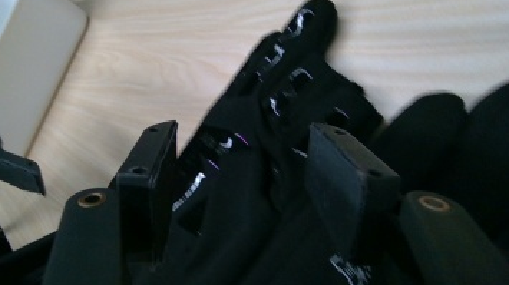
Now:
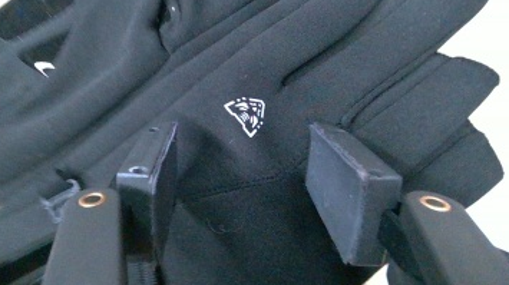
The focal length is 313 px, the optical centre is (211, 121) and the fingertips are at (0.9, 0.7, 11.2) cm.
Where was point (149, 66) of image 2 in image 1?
[266, 226]
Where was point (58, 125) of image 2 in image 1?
[212, 282]
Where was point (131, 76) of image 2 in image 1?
[254, 237]
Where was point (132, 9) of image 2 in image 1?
[245, 178]
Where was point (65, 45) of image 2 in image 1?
[206, 212]
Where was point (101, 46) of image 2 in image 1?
[229, 211]
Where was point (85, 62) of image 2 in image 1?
[221, 226]
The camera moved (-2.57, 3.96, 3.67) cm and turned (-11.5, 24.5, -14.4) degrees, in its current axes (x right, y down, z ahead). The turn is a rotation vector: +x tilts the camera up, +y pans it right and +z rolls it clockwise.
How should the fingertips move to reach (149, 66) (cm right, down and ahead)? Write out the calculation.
In image 1: (266, 226)
Lens distortion: small
With the camera's turn undone = (266, 226) rotated by (11.5, -24.5, 14.4) degrees = (111, 155)
Shift in y = 155 − 66 = 89 px
Pixels from centre = 155 − 121 = 34 px
Depth = (focal length × move down − pixels from centre × move ahead) ÷ shift = (313 × 3.96 − 34 × 3.67) ÷ 89 = (1239.48 − 124.78) ÷ 89 = 1114.7 ÷ 89 = 12.5 cm
Right of the camera = (x − centre x) × depth ÷ focal length = (149 − 211) × 12.5 ÷ 313 = -2.5 cm
Down from the camera = (y − centre y) × depth ÷ focal length = (66 − 121) × 12.5 ÷ 313 = -2.2 cm
Offset = (right, down, depth) − fingertips = (-2.5, -2.2, 12.5) − (0.9, 0.7, 11.2) = (-3.4, -2.9, 1.3) cm
Would closing now pinch that exact spot? no
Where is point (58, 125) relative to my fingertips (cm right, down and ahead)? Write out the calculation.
In image 1: (212, 282)
Lens distortion: small
With the camera's turn undone = (212, 282) rotated by (11.5, -24.5, 14.4) degrees = (41, 201)
Shift in y = 201 − 125 = 76 px
Pixels from centre = 201 − 121 = 80 px
Depth = (focal length × move down − pixels from centre × move ahead) ÷ shift = (313 × 3.96 − 80 × 3.67) ÷ 76 = (1239.48 − 293.6) ÷ 76 = 945.88 ÷ 76 = 12.4 cm
Right of the camera = (x − centre x) × depth ÷ focal length = (58 − 211) × 12.4 ÷ 313 = -6.1 cm
Down from the camera = (y − centre y) × depth ÷ focal length = (125 − 121) × 12.4 ÷ 313 = 0.2 cm
Offset = (right, down, depth) − fingertips = (-6.1, 0.2, 12.4) − (0.9, 0.7, 11.2) = (-7.0, -0.5, 1.2) cm
Would closing now pinch that exact spot? no
